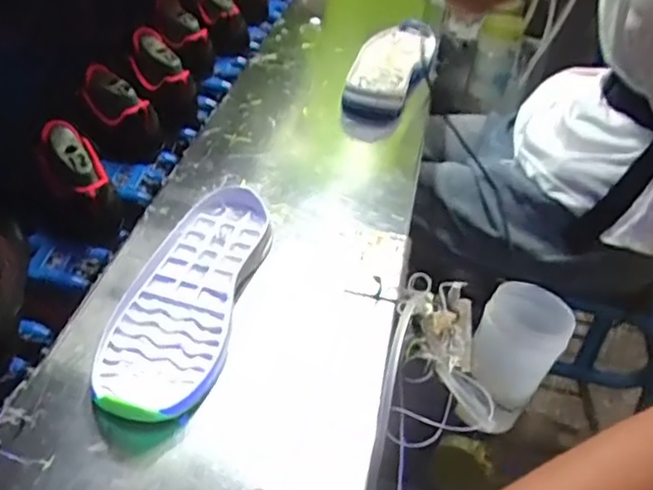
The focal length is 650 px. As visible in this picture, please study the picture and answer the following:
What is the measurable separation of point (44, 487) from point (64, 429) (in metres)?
0.039

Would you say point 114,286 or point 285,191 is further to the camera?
point 285,191

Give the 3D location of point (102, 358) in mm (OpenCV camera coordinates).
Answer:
(-158, 80, 452)

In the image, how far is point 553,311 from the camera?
1.870ft

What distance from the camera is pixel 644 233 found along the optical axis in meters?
0.776

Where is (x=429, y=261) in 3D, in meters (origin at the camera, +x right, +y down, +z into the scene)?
(0.145, 0.023, 0.934)

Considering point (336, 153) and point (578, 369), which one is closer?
point (336, 153)

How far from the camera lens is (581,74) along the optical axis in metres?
0.892

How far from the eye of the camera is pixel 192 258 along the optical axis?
21.01 inches

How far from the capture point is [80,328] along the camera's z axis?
1.572 ft

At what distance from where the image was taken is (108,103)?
2.217 ft

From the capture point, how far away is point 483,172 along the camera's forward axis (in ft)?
2.866

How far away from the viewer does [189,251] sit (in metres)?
0.540

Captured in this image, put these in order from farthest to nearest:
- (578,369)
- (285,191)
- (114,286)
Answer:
(578,369) → (285,191) → (114,286)

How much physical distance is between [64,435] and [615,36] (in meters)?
0.732

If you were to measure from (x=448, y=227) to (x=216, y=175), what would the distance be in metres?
0.366

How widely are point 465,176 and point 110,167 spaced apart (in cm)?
48.1

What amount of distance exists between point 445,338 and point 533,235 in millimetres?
319

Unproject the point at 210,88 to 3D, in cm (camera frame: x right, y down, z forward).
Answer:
(-15.6, -21.1, 87.2)

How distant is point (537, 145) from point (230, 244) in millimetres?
493

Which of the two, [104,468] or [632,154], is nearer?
[104,468]

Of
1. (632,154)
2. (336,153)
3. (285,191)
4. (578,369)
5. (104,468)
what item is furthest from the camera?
(578,369)

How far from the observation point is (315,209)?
0.633m
